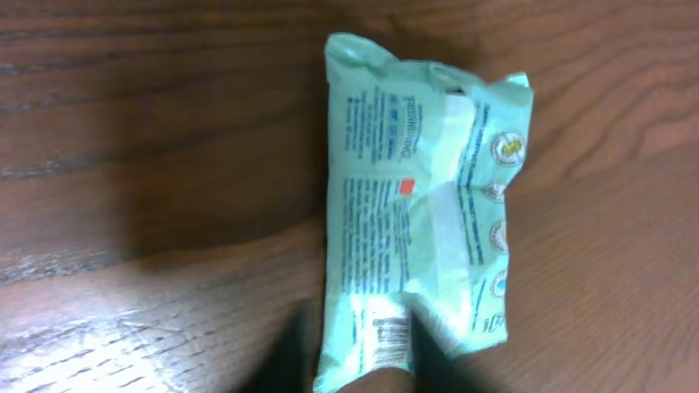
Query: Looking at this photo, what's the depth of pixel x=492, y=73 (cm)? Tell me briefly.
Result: The estimated depth of pixel x=492, y=73 from the camera is 17.3 cm.
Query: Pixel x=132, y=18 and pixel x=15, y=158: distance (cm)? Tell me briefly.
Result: From pixel x=132, y=18 to pixel x=15, y=158 it is 5.1 cm.
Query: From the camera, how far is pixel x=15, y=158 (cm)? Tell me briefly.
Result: Pixel x=15, y=158 is at a depth of 9.8 cm.
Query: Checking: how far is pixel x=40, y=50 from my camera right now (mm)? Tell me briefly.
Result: Seen from the camera, pixel x=40, y=50 lies at a depth of 98 mm.
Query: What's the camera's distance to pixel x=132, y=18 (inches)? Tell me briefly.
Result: In this image, the depth of pixel x=132, y=18 is roughly 4.2 in.
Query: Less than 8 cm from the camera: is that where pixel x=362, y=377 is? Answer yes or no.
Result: no
